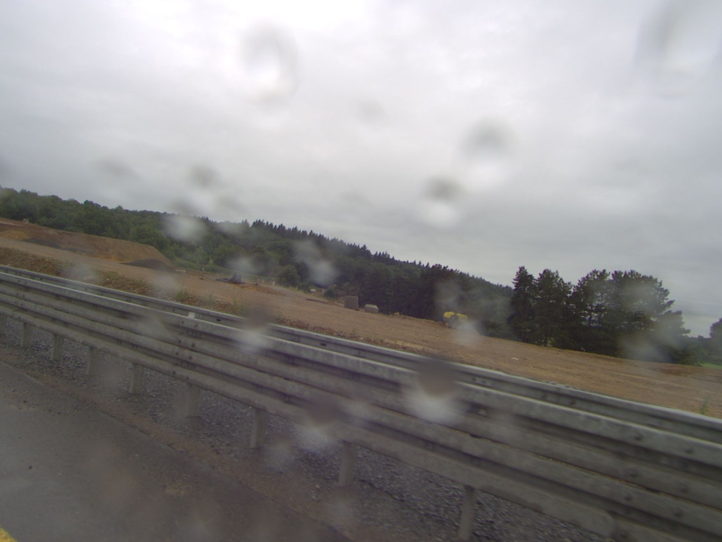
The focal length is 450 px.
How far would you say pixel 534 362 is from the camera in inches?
528

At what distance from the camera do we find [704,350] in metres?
67.2

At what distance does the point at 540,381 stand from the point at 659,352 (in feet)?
217

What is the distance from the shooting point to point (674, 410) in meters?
8.24

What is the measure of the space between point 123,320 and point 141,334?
1.47ft

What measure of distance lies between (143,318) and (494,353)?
1118cm

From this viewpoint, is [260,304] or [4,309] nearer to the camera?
[4,309]

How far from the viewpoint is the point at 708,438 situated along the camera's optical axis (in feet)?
23.5

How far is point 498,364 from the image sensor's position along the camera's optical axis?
450 inches

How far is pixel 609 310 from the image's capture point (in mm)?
69505

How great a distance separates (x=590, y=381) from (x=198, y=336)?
10214 mm

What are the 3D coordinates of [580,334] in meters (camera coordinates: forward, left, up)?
(72.78, -35.07, -9.80)

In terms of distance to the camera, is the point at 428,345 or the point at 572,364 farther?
the point at 572,364

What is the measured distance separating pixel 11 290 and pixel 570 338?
76.1 meters

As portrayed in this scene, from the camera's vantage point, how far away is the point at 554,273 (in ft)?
265

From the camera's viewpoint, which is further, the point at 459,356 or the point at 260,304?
the point at 260,304

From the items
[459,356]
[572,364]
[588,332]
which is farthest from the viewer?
[588,332]

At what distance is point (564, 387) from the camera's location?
8.74 meters

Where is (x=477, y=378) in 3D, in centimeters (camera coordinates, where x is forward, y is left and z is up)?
(939, -242, -216)

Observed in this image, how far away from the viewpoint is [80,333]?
5.63m

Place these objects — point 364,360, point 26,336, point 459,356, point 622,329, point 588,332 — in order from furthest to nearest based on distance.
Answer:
point 588,332, point 622,329, point 459,356, point 364,360, point 26,336

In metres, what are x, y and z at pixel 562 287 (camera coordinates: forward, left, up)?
(79.39, -34.98, -2.71)

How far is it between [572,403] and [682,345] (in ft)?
228
